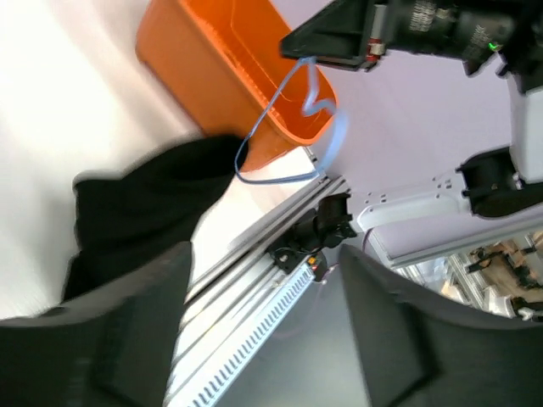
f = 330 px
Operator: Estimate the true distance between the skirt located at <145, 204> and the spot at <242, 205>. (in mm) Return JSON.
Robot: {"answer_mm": 212}
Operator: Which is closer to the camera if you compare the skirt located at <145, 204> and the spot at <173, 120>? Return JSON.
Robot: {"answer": "skirt located at <145, 204>"}
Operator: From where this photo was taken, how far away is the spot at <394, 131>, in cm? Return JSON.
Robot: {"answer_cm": 82.3}
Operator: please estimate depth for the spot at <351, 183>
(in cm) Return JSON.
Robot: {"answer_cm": 94.8}
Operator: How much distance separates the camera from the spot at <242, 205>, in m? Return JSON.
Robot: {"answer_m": 0.648}
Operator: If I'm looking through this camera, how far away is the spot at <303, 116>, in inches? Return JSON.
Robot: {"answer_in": 30.6}
